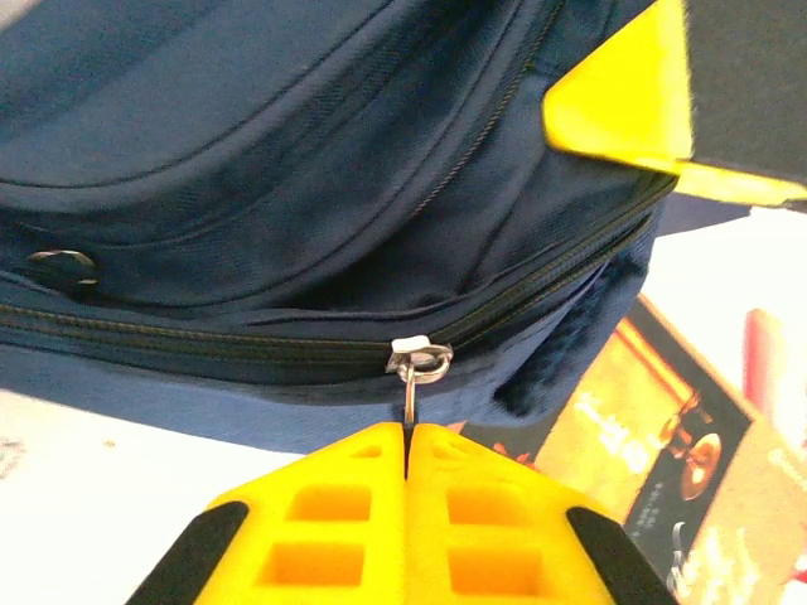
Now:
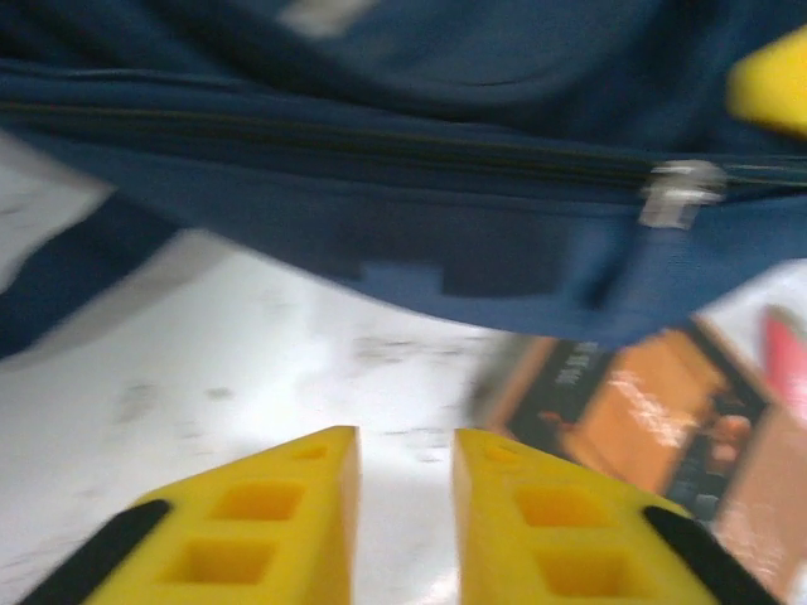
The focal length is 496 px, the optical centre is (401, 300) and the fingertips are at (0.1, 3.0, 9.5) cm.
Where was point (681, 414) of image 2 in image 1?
[646, 435]
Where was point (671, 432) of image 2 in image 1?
[636, 456]
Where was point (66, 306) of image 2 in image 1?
out of view
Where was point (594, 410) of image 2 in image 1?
[557, 438]
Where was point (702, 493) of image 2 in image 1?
[673, 521]
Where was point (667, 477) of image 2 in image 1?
[632, 504]
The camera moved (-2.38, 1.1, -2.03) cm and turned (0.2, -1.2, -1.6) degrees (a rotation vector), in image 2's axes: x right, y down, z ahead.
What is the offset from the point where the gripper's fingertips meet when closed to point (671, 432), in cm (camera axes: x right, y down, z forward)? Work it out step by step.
Match in image 1: (636, 456)
Lens distortion: small
Without the rotation = (636, 456) rotated by (-0.2, 1.2, 1.6) degrees = (645, 466)
Disparity in y = 466 - 432 = 34 px
Pixels from centre = 466 - 300 = 166 px
Depth = (focal length · move down - pixels from centre · move ahead) / disparity = (496 · 1.1 - 166 · (-2.03)) / 34 = (545.6 - (-336.98)) / 34 = 882.58 / 34 = 26.0 cm
Right of the camera ≈ 14.3 cm
Down from the camera ≈ 7.0 cm
From the fingertips = (right, down, depth) - fingertips = (14.3, 7.0, 26.0) - (0.1, 3.0, 9.5) = (14.2, 4.0, 16.5) cm
Between the fingers? no
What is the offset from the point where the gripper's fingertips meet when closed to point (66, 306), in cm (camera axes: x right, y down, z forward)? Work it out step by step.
Match in image 1: out of view, so can't triangulate
Depth by eye ≈ 14.7 cm
Right of the camera ≈ -10.1 cm
Down from the camera ≈ 0.2 cm
From the fingertips = (right, down, depth) - fingertips = (-10.1, 0.2, 14.7) - (0.1, 3.0, 9.5) = (-10.2, -2.8, 5.2) cm
Between the fingers? no
